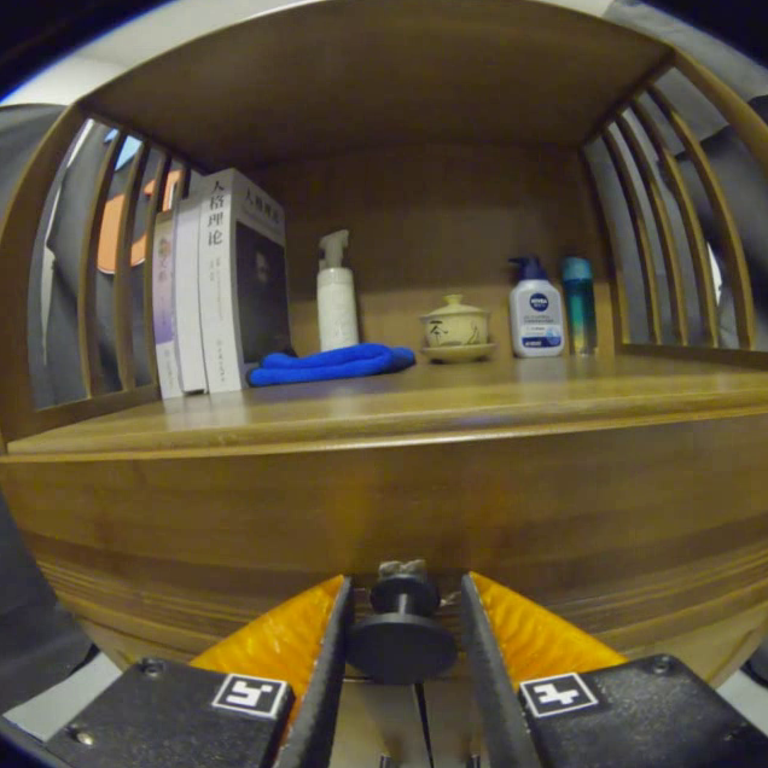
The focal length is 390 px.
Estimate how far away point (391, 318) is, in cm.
46.4
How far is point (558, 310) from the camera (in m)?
0.415
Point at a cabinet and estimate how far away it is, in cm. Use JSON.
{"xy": [717, 568], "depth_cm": 13.5}
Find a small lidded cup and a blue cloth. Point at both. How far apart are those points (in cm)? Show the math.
Small lidded cup: at (455, 324), depth ≈ 39.1 cm
Blue cloth: at (331, 364), depth ≈ 34.4 cm
Difference across the image ≈ 13.1 cm
Depth difference = 39.1 - 34.4 = 4.7 cm
Straight-line distance = √(difference across the image² + depth difference²) = √(13.1² + 4.7²) = 13.9 cm
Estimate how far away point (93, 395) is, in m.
0.248
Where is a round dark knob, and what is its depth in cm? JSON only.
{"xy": [401, 640], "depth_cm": 10.8}
